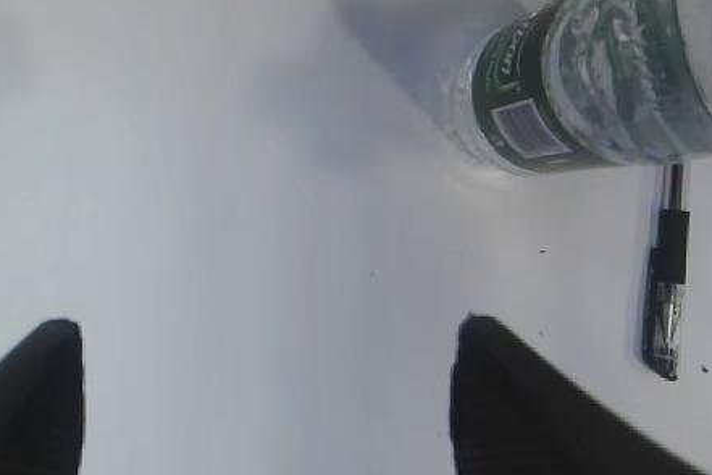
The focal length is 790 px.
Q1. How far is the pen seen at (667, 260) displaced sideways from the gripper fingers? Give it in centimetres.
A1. 16.6 cm to the right

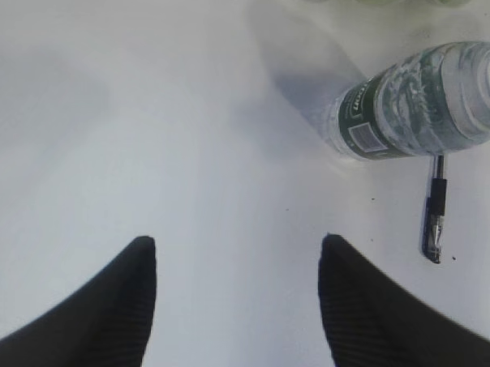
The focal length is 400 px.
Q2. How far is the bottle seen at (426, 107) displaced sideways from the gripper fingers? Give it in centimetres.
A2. 9.8 cm to the right

